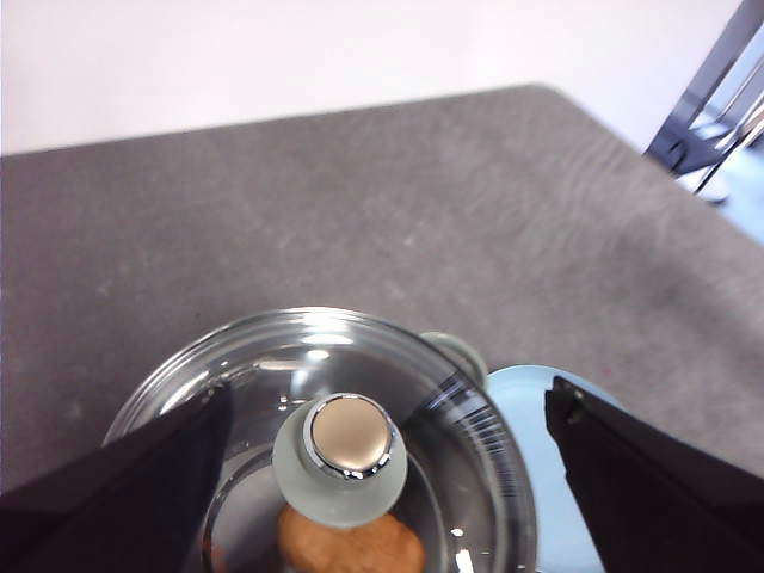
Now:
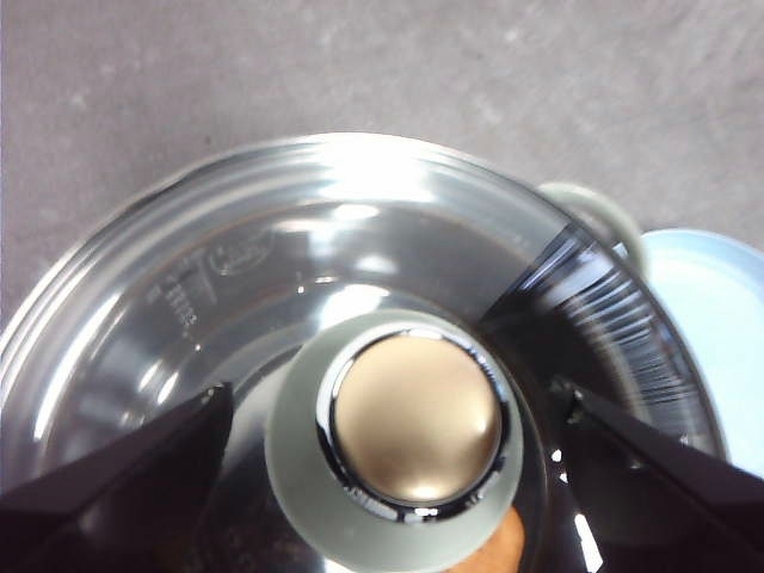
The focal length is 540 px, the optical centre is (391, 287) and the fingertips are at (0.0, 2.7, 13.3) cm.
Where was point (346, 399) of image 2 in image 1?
[318, 426]
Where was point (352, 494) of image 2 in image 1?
[322, 469]
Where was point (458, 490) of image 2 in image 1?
[371, 463]
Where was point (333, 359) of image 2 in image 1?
[310, 410]
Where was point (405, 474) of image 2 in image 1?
[346, 456]
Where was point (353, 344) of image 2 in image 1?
[319, 402]
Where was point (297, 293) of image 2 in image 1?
[280, 410]
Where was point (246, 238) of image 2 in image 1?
[248, 368]
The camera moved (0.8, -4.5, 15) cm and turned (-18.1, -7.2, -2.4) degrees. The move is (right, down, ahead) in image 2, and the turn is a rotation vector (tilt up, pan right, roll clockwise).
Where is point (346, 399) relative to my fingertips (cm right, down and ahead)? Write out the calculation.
In image 1: (318, 426)
Lens distortion: small
Without the rotation = (318, 426) rotated by (18.1, 7.2, 2.4) degrees = (386, 250)
Disparity in y = 250 - 399 = -149 px
Pixels from centre = 250 - 287 = -37 px
Depth = (focal length * move down - pixels from centre * move ahead) / disparity = (540 * (-4.5) - (-37) * 15) / (-149) = (-2430 - (-555)) / (-149) = -1875 / (-149) = 12.6 cm
Right of the camera = (x - centre x) * depth / focal length = (346 - 391) * 12.6 / 540 = -1.1 cm
Down from the camera = (y - centre y) * depth / focal length = (399 - 287) * 12.6 / 540 = 2.6 cm
Offset = (right, down, depth) - fingertips = (-1.1, 2.6, 12.6) - (0.0, 2.7, 13.3) = (-1.1, -0.1, -0.7) cm
Between the fingers? yes
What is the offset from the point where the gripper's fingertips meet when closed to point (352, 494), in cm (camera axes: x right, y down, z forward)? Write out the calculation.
In image 1: (322, 469)
Lens distortion: small
Without the rotation = (322, 469) rotated by (18.1, 7.2, 2.4) degrees = (389, 290)
Disparity in y = 290 - 494 = -204 px
Pixels from centre = 290 - 287 = 3 px
Depth = (focal length * move down - pixels from centre * move ahead) / disparity = (540 * (-4.5) - 3 * 15) / (-204) = (-2430 - 45) / (-204) = -2475 / (-204) = 12.1 cm
Right of the camera = (x - centre x) * depth / focal length = (352 - 391) * 12.1 / 540 = -0.9 cm
Down from the camera = (y - centre y) * depth / focal length = (494 - 287) * 12.1 / 540 = 4.6 cm
Offset = (right, down, depth) - fingertips = (-0.9, 4.6, 12.1) - (0.0, 2.7, 13.3) = (-0.9, 1.9, -1.2) cm
Between the fingers? maybe
